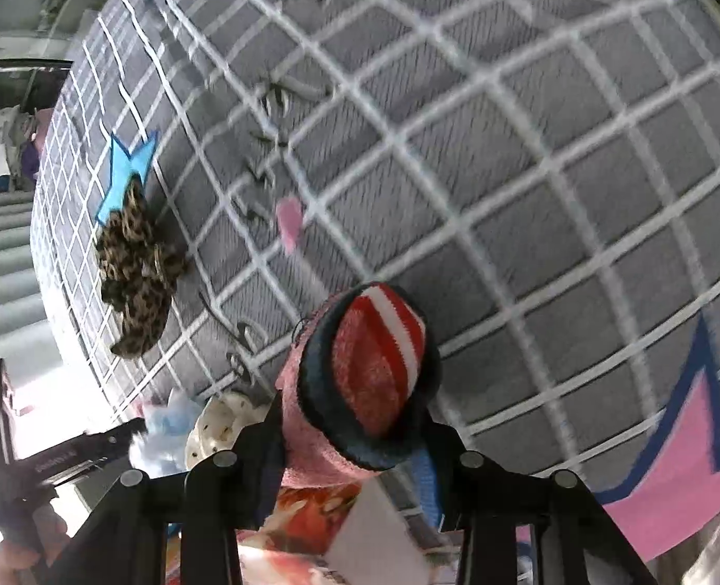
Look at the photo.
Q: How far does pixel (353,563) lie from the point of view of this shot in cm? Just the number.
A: 10
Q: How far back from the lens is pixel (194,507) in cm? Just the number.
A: 5
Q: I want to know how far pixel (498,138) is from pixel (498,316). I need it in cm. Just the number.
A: 7
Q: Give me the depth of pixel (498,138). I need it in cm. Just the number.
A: 10
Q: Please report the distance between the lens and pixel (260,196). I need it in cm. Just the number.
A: 14
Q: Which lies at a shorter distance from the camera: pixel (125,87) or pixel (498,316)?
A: pixel (498,316)
